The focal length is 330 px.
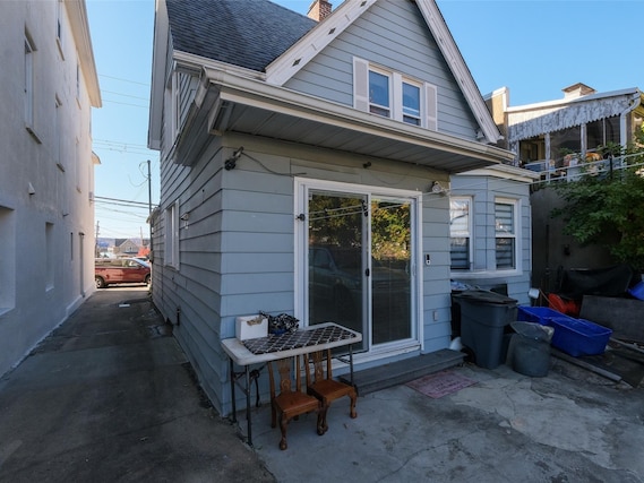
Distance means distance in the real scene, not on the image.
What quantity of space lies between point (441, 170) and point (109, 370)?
5366 millimetres

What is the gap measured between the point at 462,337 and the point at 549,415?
1607 millimetres

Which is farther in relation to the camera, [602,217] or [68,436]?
[602,217]

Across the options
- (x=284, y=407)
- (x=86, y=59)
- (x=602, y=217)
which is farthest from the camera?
(x=86, y=59)

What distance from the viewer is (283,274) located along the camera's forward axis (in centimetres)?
351

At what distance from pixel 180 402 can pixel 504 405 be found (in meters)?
3.36

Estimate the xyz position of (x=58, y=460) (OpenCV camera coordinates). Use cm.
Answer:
(-199, 166, 259)

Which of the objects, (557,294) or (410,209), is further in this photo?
(557,294)

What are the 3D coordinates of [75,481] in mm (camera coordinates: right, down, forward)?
(-1697, 1656, 2355)

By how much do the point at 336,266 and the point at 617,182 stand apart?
19.9ft

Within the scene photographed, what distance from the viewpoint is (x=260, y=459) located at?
8.29 ft

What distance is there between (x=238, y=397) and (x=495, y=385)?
289 centimetres

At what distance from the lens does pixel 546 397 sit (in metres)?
3.47

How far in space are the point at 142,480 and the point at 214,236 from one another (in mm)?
2051

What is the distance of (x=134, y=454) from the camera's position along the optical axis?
2.65m

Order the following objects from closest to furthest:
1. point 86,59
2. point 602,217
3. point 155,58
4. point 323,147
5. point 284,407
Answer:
point 284,407 → point 323,147 → point 602,217 → point 155,58 → point 86,59

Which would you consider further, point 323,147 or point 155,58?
point 155,58

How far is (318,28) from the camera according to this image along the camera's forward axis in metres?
4.46

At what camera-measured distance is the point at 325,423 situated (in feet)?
9.39

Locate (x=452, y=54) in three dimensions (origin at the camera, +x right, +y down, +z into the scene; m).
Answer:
(2.25, -3.22, 5.62)

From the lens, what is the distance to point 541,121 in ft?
32.7

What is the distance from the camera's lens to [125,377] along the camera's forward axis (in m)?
4.28

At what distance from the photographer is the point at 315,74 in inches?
181
